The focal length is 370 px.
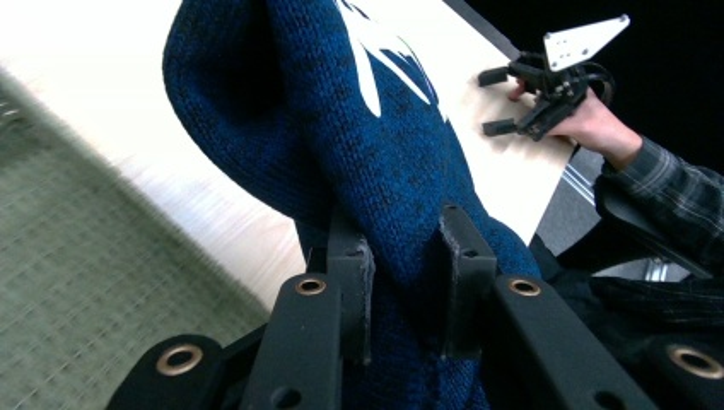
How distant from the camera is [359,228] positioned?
0.09 meters

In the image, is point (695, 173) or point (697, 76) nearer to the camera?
point (695, 173)

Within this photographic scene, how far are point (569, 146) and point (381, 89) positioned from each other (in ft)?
1.85

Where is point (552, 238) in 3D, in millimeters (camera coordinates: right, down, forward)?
(707, 125, 1355)

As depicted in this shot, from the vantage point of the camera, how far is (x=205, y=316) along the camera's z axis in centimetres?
31.1

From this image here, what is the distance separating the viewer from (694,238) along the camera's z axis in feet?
1.67

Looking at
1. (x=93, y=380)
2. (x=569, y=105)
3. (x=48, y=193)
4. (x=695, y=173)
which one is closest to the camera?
(x=93, y=380)

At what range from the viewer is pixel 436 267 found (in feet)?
0.30

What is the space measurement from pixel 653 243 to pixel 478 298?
2.001 ft

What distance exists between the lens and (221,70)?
0.10m

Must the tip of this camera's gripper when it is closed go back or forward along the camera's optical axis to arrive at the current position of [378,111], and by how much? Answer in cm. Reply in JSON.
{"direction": "back", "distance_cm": 1.9}

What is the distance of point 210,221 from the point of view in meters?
0.34

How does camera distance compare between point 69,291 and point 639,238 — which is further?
point 639,238

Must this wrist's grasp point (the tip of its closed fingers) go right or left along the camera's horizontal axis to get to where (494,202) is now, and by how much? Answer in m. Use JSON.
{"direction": "right", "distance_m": 0.161}

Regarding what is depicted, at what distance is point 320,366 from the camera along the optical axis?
52mm

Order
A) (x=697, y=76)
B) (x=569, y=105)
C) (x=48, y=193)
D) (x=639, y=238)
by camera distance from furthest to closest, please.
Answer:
(x=697, y=76) > (x=639, y=238) > (x=569, y=105) > (x=48, y=193)

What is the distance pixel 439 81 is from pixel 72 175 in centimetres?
44.1

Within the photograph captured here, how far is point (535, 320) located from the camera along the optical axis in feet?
0.20

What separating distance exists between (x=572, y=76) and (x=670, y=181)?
213 mm

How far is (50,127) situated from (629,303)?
0.69 metres

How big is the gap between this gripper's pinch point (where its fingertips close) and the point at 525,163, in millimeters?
466

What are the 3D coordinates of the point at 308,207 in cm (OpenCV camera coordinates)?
(-1.5, 0.1, 10.5)

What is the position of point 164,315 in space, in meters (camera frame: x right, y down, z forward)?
(-0.160, 0.091, 0.301)

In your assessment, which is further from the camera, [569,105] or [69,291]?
[569,105]

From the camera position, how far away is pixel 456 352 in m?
0.08

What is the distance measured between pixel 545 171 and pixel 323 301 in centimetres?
53.7

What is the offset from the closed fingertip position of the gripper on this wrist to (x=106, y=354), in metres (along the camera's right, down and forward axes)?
(-0.204, 0.108, 0.166)
